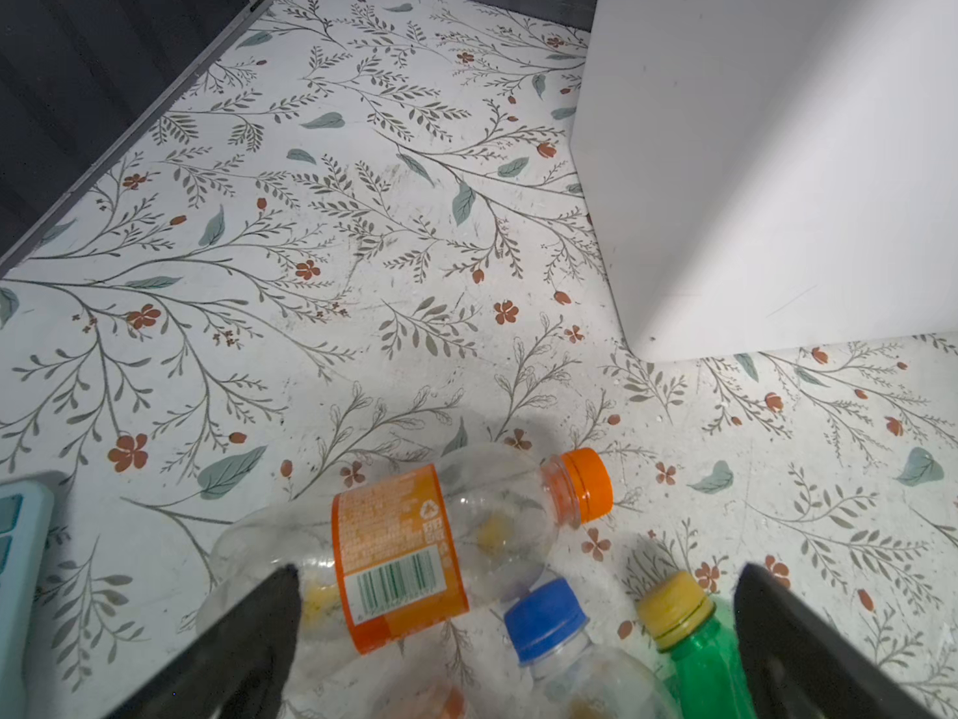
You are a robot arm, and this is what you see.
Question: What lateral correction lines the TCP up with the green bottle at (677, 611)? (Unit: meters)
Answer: 0.071 meters to the right, more or less.

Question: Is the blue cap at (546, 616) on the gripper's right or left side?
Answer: Should be right.

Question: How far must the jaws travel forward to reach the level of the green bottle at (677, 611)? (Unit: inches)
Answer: I'd say 2.3 inches.

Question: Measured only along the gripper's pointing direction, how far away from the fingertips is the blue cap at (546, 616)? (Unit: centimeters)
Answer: I'd say 4.5 centimeters.

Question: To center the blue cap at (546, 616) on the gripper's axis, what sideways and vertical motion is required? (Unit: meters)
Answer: It's 0.013 meters to the right and 0.077 meters down in the gripper's frame.

